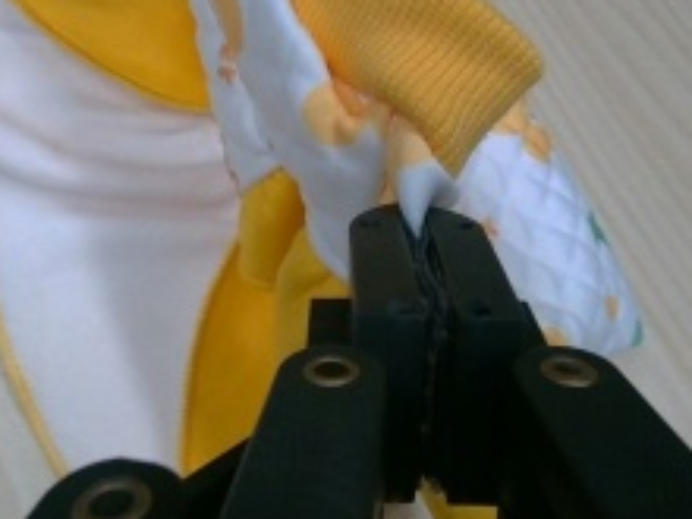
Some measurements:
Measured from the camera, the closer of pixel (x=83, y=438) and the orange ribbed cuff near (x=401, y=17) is the orange ribbed cuff near (x=401, y=17).
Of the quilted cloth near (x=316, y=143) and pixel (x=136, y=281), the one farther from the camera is pixel (x=136, y=281).
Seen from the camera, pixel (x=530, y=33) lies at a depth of 243 mm.
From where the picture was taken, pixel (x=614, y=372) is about 70 mm away.
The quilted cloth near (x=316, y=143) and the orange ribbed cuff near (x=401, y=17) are 21 mm apart.
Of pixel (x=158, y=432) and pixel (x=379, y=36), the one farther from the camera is pixel (x=158, y=432).
